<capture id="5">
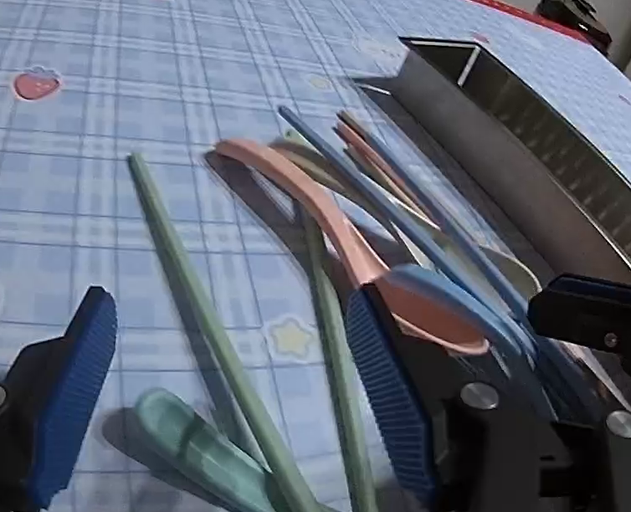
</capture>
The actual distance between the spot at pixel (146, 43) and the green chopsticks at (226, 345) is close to 207 mm.
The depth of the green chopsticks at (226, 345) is 166 mm.
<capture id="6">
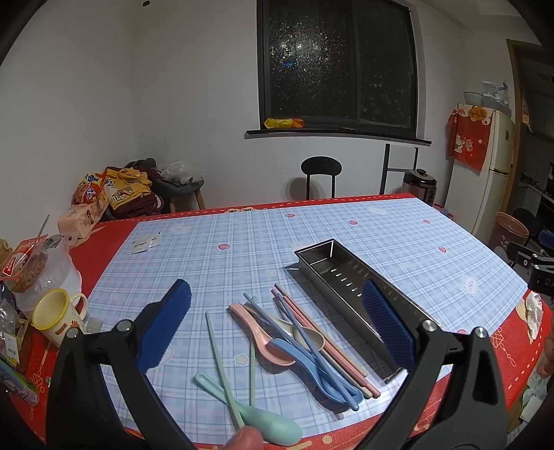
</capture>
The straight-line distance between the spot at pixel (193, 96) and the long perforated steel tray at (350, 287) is 1317 mm.
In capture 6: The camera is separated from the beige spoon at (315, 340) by 252 mm.
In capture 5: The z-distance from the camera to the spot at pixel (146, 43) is 280 mm.
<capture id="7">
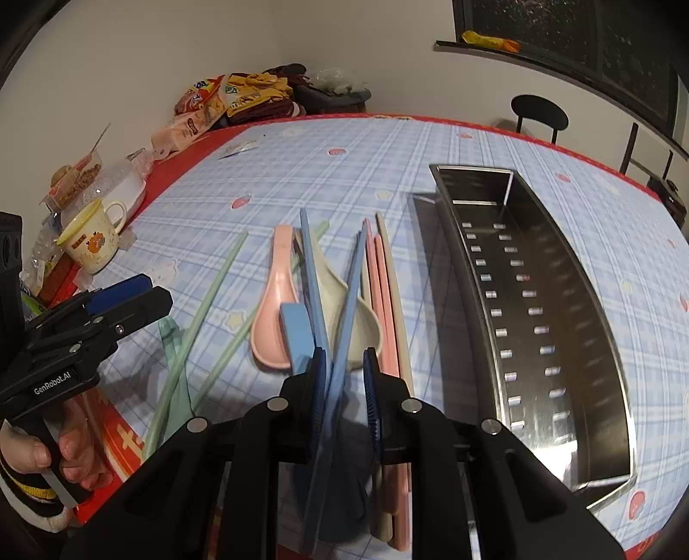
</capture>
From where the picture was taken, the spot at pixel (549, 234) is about 160 mm away.
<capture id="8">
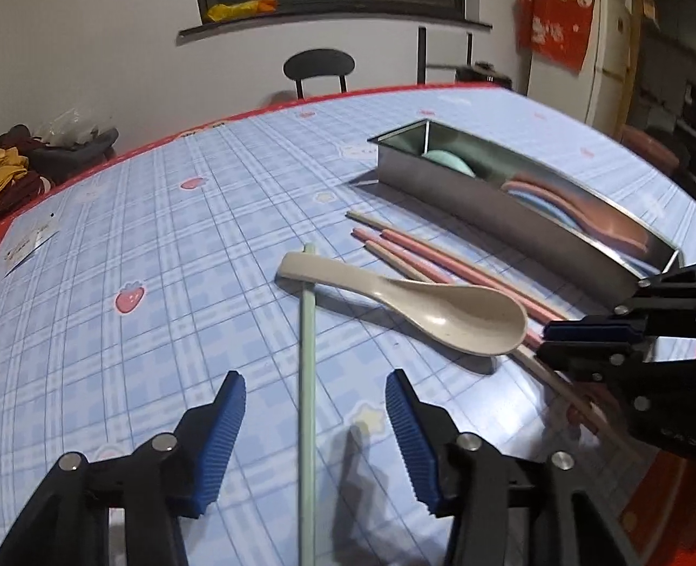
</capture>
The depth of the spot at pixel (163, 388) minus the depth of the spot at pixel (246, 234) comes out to -90 mm.
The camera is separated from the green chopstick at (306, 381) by 152 mm.
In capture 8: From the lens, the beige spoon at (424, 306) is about 177 mm away.
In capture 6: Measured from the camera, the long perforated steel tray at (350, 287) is 360 mm away.
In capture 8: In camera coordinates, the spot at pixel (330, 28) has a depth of 1035 mm.
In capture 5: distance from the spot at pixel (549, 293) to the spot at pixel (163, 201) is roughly 159 mm
